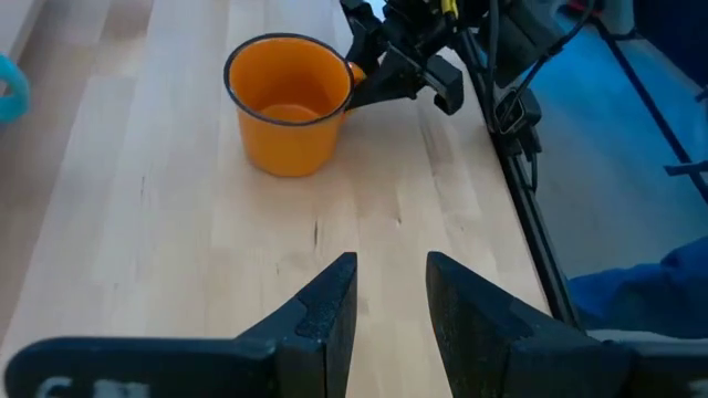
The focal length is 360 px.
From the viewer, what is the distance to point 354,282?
89 millimetres

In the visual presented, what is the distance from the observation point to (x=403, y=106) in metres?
0.457

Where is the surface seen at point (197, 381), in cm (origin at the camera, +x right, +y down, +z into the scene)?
(-1.6, 1.8, 3.6)

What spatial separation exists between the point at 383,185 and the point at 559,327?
0.336 meters

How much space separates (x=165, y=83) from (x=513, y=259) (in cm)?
43.6

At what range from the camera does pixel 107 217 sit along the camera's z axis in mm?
324

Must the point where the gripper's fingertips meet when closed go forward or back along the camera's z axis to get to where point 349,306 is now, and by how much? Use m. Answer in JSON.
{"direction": "back", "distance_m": 0.028}

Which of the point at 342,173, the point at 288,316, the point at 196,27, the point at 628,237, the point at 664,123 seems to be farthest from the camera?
the point at 664,123

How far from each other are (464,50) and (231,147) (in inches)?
14.65

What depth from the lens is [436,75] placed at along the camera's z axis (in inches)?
13.09

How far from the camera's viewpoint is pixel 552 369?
48 mm

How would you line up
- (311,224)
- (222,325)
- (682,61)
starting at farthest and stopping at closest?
(682,61)
(311,224)
(222,325)

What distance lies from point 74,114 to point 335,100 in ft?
0.888

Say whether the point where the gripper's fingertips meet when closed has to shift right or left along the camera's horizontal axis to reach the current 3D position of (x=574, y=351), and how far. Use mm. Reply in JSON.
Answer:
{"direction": "right", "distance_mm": 17}

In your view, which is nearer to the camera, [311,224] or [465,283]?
[465,283]

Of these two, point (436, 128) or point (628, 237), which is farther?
point (628, 237)

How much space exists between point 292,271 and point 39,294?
20.2cm

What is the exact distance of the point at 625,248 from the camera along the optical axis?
1470 mm

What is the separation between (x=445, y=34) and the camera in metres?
0.353

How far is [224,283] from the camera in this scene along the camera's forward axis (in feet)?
1.035

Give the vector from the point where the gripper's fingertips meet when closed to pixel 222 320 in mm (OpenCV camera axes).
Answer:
(-124, 80, 192)

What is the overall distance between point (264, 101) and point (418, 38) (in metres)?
0.173

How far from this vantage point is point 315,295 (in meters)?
0.075

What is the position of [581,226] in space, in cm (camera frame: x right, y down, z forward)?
(93.1, 9.7, 147.6)

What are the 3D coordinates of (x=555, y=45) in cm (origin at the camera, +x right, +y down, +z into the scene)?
(19.5, -15.4, 34.8)

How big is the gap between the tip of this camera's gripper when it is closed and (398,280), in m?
0.246
